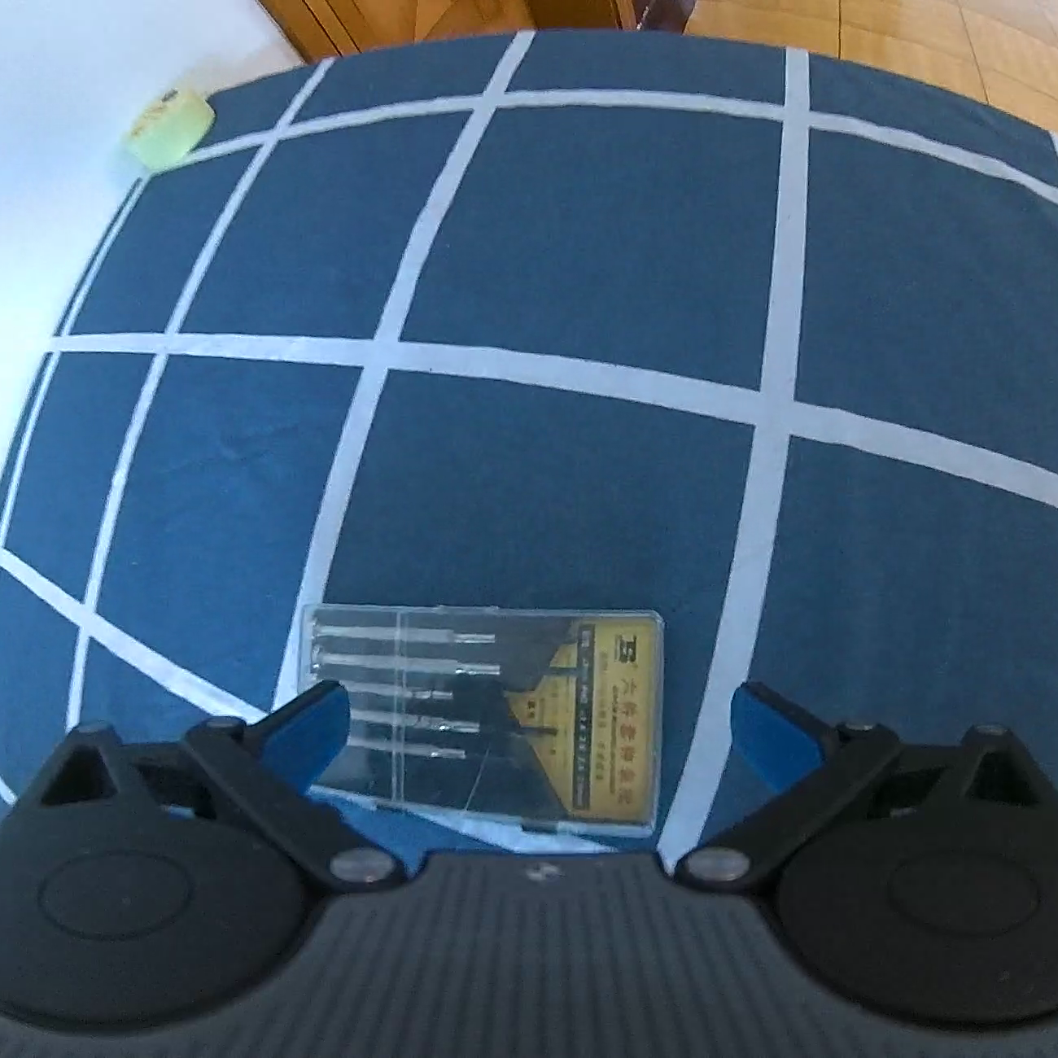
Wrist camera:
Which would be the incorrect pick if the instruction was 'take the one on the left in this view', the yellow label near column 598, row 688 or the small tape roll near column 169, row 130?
the yellow label
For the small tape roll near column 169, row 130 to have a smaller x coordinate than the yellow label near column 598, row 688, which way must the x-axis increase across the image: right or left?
right
